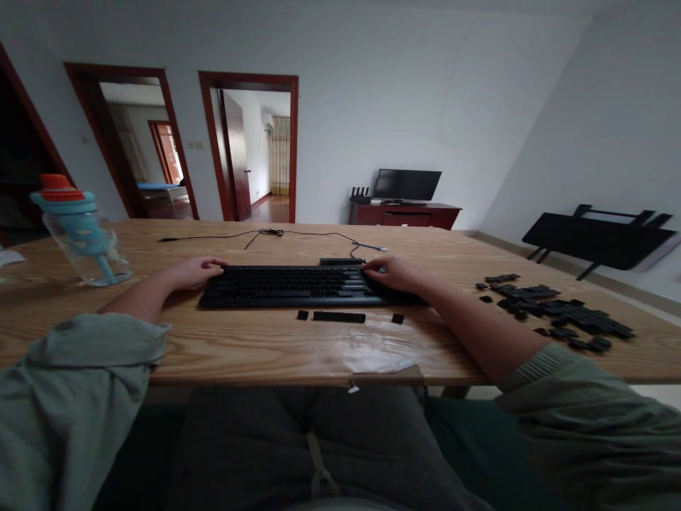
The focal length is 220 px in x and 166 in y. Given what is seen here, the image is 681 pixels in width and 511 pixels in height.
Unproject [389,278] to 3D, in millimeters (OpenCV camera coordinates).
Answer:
(82, 52, 394)

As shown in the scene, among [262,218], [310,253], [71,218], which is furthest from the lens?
[262,218]

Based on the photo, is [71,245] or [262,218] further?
[262,218]

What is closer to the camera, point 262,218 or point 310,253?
point 310,253

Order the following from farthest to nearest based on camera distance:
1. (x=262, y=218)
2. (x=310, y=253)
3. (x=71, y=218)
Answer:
(x=262, y=218) > (x=310, y=253) > (x=71, y=218)

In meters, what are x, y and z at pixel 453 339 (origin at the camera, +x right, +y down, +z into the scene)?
(0.159, 0.158, 0.345)

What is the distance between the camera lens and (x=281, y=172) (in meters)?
6.025

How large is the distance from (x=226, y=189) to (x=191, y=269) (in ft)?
8.543

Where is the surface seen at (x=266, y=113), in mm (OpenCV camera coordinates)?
(-1469, -3736, 4128)

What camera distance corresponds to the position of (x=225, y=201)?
251.2 centimetres

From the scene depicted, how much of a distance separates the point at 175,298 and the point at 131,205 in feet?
10.795

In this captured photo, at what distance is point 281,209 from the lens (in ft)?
19.358

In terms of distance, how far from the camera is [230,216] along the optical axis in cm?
271.6

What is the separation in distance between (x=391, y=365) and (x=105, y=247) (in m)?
0.518

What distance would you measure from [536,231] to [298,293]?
297.8 cm

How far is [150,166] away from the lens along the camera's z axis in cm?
497.2

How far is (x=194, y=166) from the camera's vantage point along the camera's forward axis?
2132mm

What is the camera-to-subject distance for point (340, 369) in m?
0.267

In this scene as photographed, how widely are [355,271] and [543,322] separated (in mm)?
318

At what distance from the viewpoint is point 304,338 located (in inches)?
12.01

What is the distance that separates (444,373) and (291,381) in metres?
0.184

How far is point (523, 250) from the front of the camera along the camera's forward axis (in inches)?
104.14

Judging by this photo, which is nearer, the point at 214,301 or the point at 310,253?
the point at 214,301
